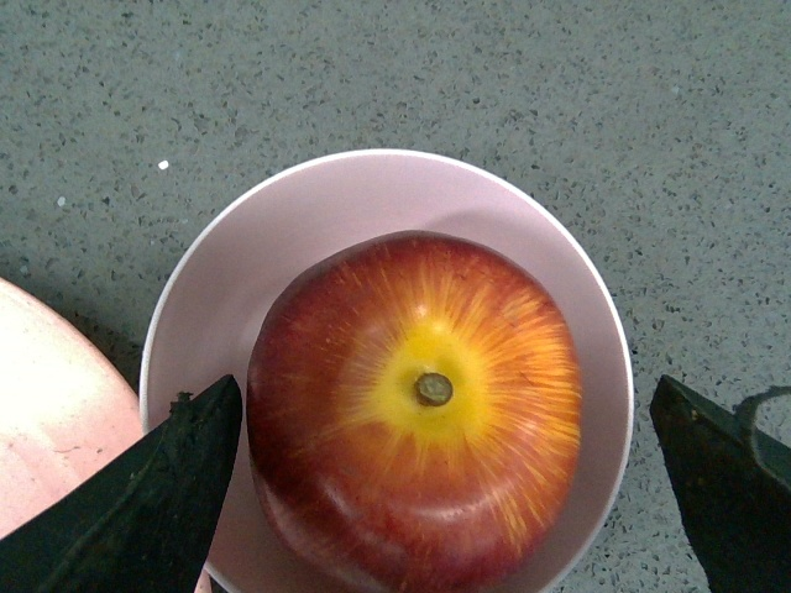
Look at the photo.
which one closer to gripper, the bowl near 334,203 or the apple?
The apple.

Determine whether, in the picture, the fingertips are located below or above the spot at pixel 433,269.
Below.

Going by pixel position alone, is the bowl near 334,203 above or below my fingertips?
Above.

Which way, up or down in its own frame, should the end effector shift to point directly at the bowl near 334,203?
Up.

